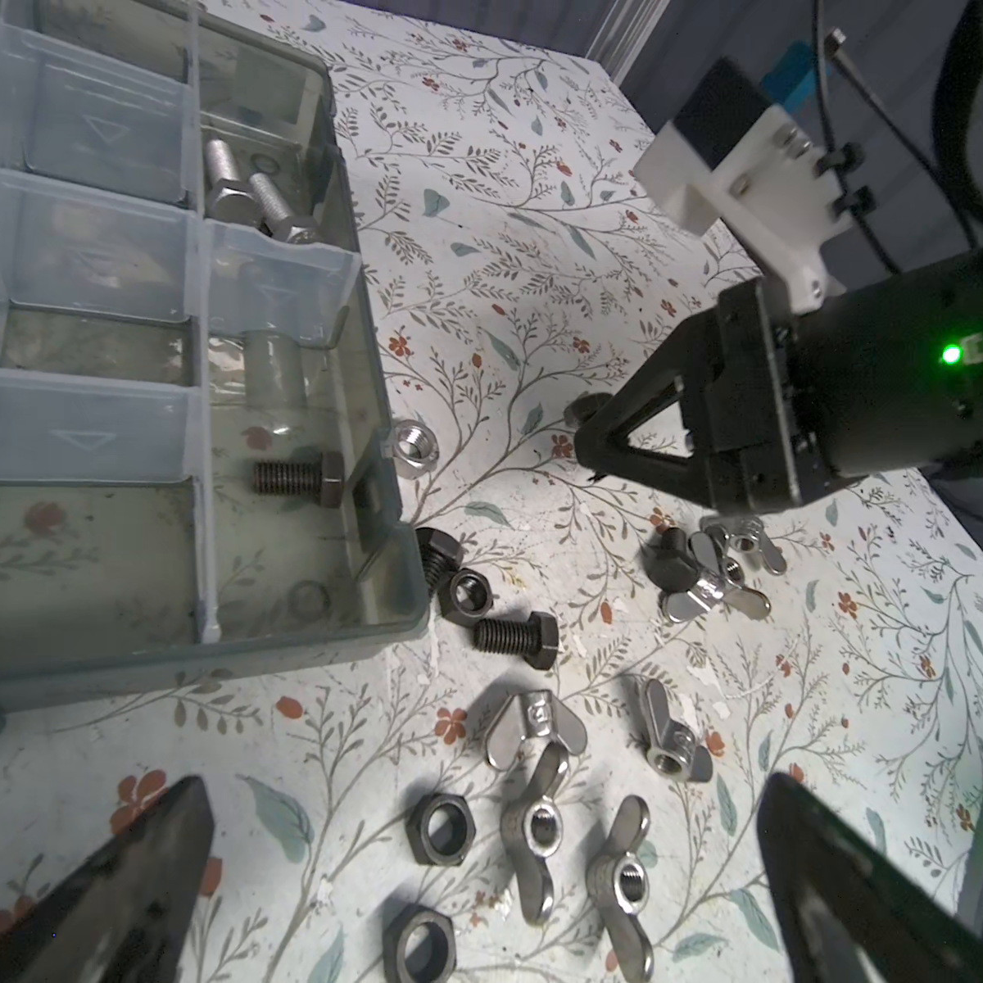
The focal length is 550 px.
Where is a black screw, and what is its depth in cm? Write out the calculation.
Pixel: (316, 479)
Opposite edges: (252, 479), (344, 479)
Size in the image = 344 - 252 = 92 px
Real size: about 3.5 cm
Depth = focal length * real size / size in the image = 550 * 3.5 / 92 = 20.9 cm
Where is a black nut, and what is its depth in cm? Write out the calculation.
Pixel: (431, 851)
Opposite edges: (406, 829), (475, 829)
Size in the image = 475 - 406 = 69 px
Real size: about 2.4 cm
Depth = focal length * real size / size in the image = 550 * 2.4 / 69 = 19.1 cm
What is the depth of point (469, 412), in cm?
30.3
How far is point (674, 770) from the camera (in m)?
0.25
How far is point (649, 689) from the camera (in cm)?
25.4
